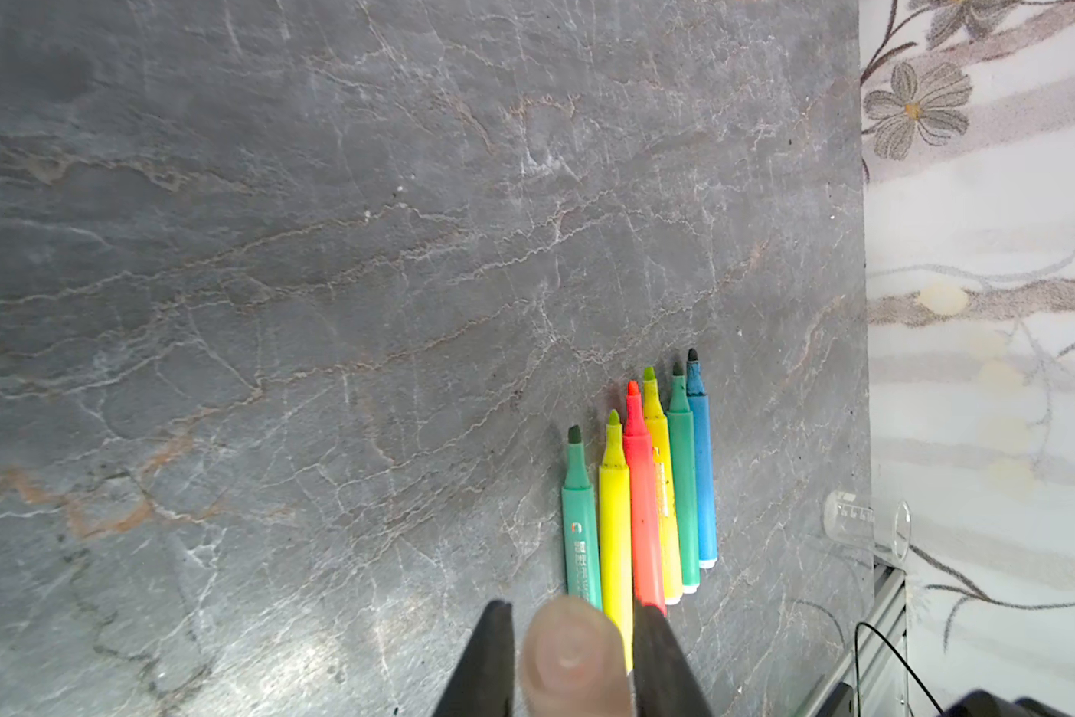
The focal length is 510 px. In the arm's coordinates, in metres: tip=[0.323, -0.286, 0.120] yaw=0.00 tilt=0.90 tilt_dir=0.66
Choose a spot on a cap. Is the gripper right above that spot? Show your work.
Cap: pixel (572, 681)
Where the gripper would land: (337, 506)
Offset right in the image ≈ -0.012 m, ignoring height (the point only appears right of the landing spot because of the viewpoint)
Offset up in the image ≈ 0.001 m
Image right, in the arm's axes = (cos(yaw), sin(yaw)) = (cos(0.00), sin(0.00)) = (1.000, 0.000)
Image up, in the arm's axes = (-sin(yaw), cos(yaw)) = (0.000, 1.000)
Move = offset right · image right + offset up · image up = -0.012 · (1.000, 0.000) + 0.001 · (0.000, 1.000) = (-0.012, 0.001) m
New position = tip + move = (0.323, -0.286) + (-0.012, 0.001) = (0.311, -0.285) m
Distance to move = √((-0.012)² + 0.001²) = 0.012 m
Lined up (within 0.02 m)? 0.012 < 0.02, so yes
